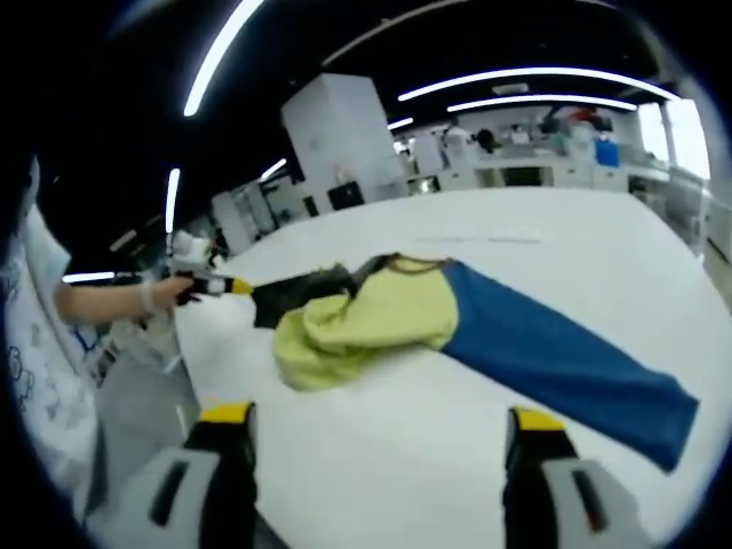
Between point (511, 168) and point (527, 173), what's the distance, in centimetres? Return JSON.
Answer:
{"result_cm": 23}
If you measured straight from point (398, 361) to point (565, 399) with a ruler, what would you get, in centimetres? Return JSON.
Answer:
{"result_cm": 19}
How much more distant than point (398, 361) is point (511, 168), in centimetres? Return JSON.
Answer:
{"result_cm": 221}
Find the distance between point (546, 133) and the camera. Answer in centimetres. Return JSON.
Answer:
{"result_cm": 376}
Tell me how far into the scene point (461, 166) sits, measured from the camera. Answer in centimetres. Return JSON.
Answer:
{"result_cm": 206}
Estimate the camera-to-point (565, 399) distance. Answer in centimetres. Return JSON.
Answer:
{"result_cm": 15}
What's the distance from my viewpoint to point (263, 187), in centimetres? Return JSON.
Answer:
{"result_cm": 550}
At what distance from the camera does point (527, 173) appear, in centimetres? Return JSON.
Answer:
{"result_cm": 239}
